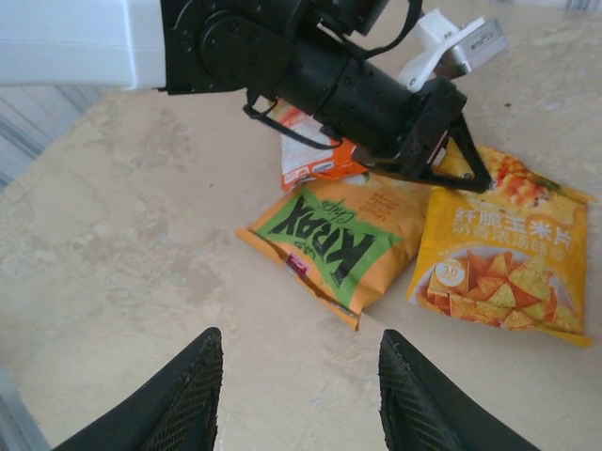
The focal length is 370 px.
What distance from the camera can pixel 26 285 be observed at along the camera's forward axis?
456 mm

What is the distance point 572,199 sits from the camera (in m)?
0.30

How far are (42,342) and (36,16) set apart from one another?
0.36m

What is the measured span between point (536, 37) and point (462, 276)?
33.6cm

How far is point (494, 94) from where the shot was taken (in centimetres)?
40.3

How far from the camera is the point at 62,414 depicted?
1.164 feet

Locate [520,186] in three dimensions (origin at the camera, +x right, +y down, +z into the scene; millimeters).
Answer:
(184, -31, 305)

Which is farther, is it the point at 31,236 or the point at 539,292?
the point at 31,236

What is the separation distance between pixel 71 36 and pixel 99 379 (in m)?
0.32

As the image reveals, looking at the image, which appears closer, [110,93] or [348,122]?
[348,122]

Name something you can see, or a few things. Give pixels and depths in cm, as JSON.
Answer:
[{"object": "yellow packet", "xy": [507, 255], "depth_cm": 27.7}]

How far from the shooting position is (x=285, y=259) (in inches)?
13.52

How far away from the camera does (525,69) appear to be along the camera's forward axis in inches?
16.05

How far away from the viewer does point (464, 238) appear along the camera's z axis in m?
0.29

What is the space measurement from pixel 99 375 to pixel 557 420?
1.286 ft

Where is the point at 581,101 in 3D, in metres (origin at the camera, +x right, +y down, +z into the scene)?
(0.284, -0.123, 0.369)

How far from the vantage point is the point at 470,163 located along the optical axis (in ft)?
0.96

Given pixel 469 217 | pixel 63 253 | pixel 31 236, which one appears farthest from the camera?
pixel 31 236
